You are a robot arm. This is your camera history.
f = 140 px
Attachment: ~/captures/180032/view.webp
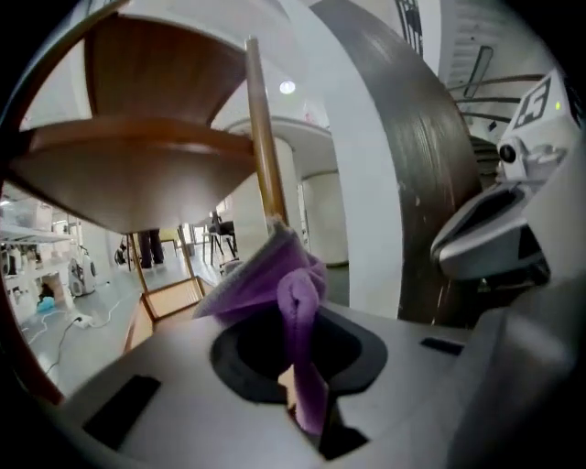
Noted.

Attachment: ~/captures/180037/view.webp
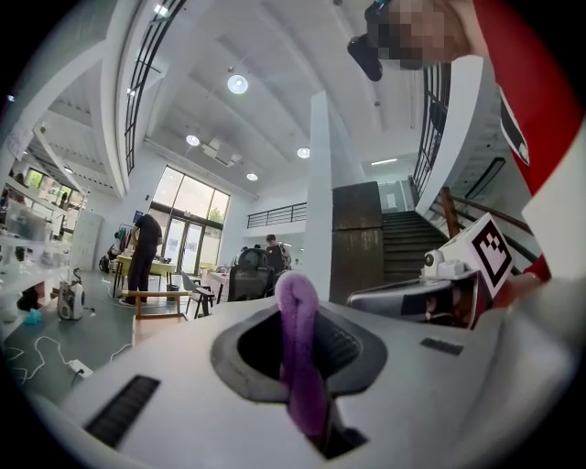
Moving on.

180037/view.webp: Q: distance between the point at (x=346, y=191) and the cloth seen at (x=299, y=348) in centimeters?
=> roughly 41.0 centimeters
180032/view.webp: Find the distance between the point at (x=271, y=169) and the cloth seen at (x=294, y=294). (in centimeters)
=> roughly 10.9 centimeters
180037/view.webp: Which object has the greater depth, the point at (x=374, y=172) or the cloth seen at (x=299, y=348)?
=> the point at (x=374, y=172)
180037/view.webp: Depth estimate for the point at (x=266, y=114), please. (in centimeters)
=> roughly 367.6 centimeters
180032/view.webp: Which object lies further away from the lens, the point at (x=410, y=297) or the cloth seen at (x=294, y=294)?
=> the point at (x=410, y=297)
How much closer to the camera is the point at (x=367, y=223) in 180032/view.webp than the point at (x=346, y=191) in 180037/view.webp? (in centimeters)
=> 17.1 centimeters
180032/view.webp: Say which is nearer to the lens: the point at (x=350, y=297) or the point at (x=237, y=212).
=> the point at (x=350, y=297)
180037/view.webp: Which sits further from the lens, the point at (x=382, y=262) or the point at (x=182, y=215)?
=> the point at (x=182, y=215)
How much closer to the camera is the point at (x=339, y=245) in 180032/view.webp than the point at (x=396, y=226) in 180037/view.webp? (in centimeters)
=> 148.4 centimeters
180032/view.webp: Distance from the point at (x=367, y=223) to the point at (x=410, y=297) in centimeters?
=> roughly 16.0 centimeters
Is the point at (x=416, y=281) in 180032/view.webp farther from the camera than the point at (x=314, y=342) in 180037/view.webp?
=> yes
